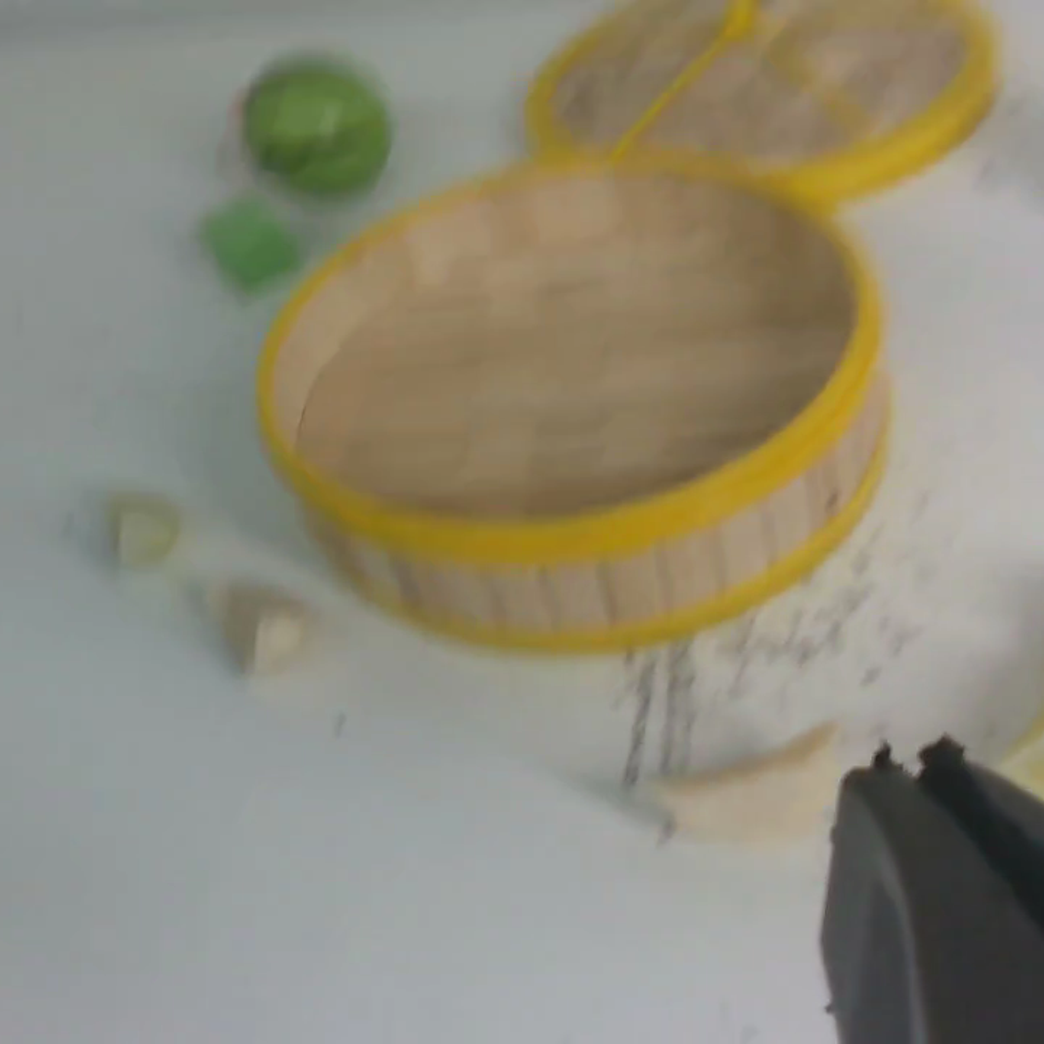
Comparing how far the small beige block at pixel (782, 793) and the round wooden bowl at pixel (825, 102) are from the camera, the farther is the round wooden bowl.
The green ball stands 6.4 cm high.
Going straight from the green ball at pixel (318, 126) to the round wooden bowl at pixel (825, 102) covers 23.4 cm.
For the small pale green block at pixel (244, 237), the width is 3.7 cm.
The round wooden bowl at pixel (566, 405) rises 6.5 cm from the table.
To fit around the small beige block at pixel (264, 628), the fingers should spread 3.3 cm.
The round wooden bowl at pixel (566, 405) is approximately 21.7 cm in width.
